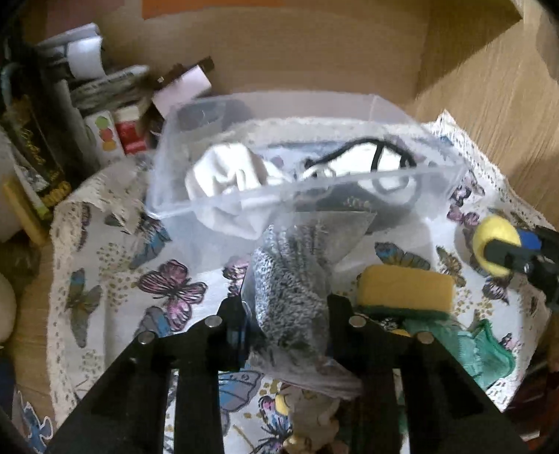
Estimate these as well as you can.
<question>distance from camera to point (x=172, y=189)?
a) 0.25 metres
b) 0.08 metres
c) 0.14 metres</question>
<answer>c</answer>
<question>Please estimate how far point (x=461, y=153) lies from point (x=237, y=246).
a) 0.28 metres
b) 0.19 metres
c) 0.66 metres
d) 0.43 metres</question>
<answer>d</answer>
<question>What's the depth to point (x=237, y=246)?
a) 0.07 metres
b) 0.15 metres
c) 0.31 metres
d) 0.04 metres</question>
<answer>b</answer>
